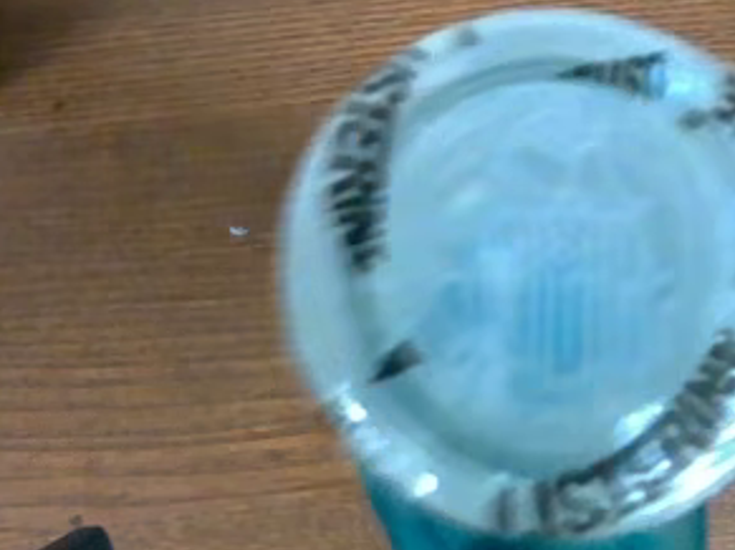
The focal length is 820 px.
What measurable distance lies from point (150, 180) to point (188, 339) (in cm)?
4.7

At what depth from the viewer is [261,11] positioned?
0.824ft

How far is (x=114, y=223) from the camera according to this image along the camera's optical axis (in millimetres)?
240

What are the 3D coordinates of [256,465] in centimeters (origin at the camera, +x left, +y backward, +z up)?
(2.8, -22.1, -4.9)

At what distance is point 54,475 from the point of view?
0.226 m

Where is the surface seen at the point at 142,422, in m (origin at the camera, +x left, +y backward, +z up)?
(0.057, -0.227, -0.039)

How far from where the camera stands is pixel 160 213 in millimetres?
240

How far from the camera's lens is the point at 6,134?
250 mm

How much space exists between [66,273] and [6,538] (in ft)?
0.226

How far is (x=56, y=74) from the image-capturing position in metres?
0.253

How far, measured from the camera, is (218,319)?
231mm

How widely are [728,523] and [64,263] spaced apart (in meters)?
0.191

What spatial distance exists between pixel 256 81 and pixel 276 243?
0.049 m

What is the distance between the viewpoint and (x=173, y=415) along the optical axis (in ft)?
0.742

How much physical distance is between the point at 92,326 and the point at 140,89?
0.069 metres

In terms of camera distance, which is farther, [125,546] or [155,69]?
[155,69]

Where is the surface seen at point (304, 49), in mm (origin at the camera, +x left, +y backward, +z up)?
(17, -247, 66)

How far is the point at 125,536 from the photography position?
220mm

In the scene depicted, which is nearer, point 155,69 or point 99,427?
point 99,427
